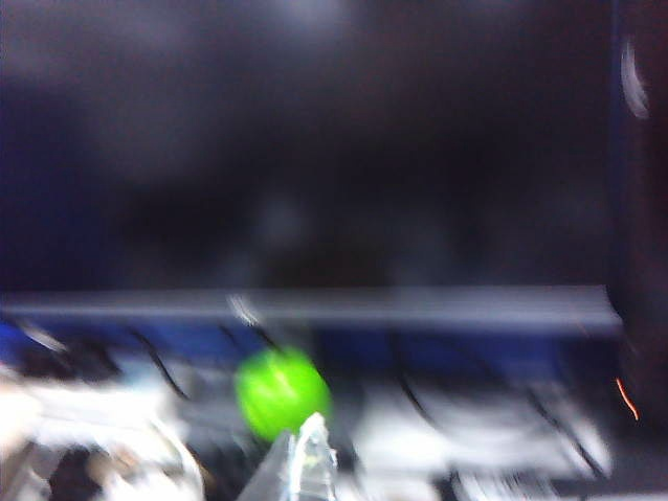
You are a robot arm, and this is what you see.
> Taking depth into account, what's the distance between the green ball located at [279, 389] and the spot at pixel [294, 91]? No need to be exact. Tell me briefly.
approx 26cm
> Taking depth into account, what's the distance between the spot at pixel [195, 132] and the spot at pixel [138, 196]? No need to be exact. Tell me briefly.
approx 9cm
> Taking depth into account, what's the distance between the spot at pixel [507, 231] and the spot at pixel [473, 210]? No need to be exact. Tell me briefly.
approx 3cm
> Taking depth into account, what's the distance between the spot at pixel [388, 465] and the spot at pixel [396, 154]? No need to be exact. Tell me briefly.
approx 28cm
> Quick one: depth of the green ball located at [279, 389]? No need to be exact. Tell me briefly.
Somewhere near 43cm.
